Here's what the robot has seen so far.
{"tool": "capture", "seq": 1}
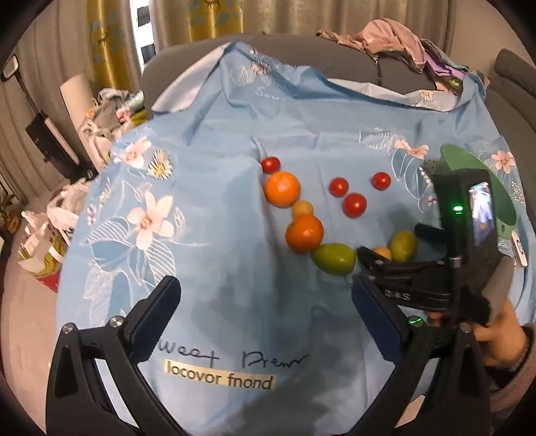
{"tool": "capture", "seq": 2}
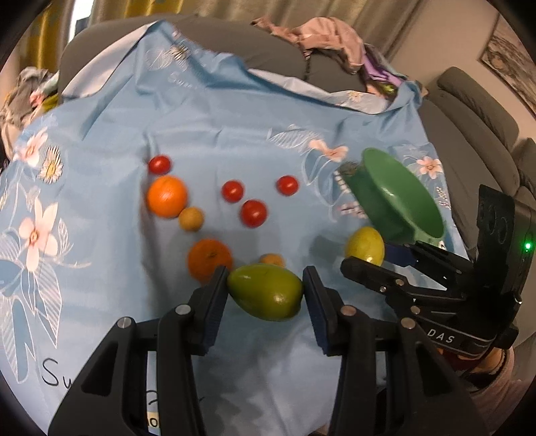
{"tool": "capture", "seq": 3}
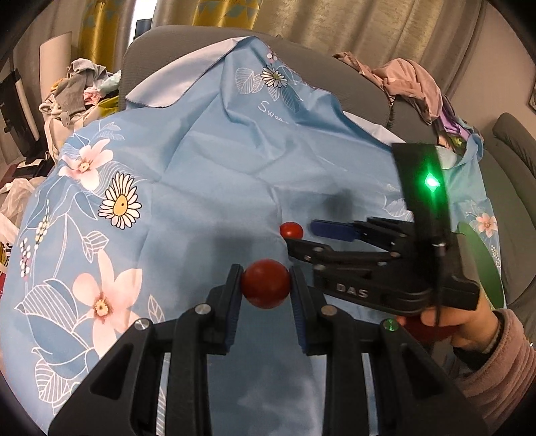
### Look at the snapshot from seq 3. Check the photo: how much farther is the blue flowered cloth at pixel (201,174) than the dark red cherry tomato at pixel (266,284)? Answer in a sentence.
The blue flowered cloth at pixel (201,174) is farther by 120 mm.

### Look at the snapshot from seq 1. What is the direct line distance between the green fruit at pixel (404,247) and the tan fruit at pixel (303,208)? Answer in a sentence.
I'd say 125 mm.

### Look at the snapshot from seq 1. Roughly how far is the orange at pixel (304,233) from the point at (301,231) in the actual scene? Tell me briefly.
Around 4 mm.

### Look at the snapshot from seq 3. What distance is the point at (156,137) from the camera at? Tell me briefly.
About 251 mm from the camera.

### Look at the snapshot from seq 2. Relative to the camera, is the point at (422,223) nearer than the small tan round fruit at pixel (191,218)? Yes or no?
no

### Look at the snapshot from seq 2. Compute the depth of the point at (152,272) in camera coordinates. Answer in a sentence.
It's 151 mm away.

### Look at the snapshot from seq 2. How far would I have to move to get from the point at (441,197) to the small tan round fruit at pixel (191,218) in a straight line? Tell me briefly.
Around 760 mm, point to point.

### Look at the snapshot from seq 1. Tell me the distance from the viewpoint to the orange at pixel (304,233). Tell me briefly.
Approximately 205 mm.

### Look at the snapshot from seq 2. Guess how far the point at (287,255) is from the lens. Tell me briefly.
232 mm.

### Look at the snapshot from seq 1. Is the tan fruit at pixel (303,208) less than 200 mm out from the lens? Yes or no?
no

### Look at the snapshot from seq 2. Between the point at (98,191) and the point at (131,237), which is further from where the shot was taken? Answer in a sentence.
The point at (98,191) is more distant.

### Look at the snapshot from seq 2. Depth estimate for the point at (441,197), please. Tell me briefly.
528 mm or so.

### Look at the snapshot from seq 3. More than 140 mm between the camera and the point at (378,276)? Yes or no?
no

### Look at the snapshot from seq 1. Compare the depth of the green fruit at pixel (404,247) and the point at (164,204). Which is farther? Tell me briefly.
Farther: the point at (164,204)

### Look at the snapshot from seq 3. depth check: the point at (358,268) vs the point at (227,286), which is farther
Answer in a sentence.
The point at (358,268) is more distant.

